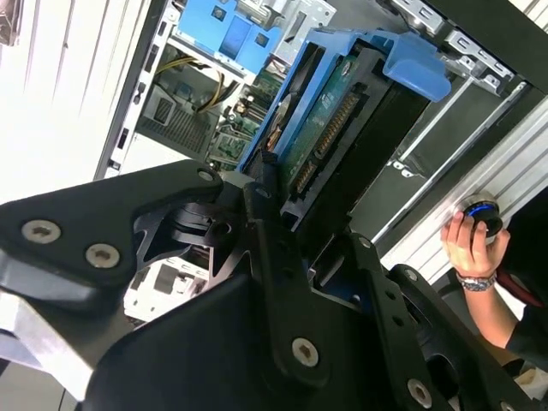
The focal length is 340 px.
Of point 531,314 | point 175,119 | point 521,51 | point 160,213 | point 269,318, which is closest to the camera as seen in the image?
point 269,318

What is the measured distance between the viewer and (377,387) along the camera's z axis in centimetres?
7.1

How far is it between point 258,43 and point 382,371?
29.4cm

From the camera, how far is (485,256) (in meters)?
0.57

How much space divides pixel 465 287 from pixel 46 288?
2.517 ft

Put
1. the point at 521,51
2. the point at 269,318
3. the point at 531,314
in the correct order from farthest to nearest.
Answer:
the point at 531,314
the point at 521,51
the point at 269,318

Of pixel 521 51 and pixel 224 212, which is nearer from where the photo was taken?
pixel 224 212

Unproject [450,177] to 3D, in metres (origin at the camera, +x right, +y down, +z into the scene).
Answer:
(0.199, -0.029, 0.377)

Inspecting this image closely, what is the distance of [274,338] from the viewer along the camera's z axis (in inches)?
2.52

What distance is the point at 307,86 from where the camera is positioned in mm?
154

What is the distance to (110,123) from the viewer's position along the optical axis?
13.54 inches

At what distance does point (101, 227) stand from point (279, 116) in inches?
4.86

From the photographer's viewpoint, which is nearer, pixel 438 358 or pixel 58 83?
pixel 438 358

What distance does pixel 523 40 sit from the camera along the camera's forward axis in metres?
0.30

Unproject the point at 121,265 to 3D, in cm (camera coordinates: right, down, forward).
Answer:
(-3.0, 1.2, 6.8)

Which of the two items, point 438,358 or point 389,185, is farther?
point 389,185

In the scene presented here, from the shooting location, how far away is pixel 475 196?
0.59m

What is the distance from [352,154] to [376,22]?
1.325ft

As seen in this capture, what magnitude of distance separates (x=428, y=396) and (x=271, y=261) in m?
0.04

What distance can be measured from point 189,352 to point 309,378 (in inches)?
0.87

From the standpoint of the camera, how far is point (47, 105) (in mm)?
511

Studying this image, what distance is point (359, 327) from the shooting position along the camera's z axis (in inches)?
3.40

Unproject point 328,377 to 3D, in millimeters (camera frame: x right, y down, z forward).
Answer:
(10, 32, 63)
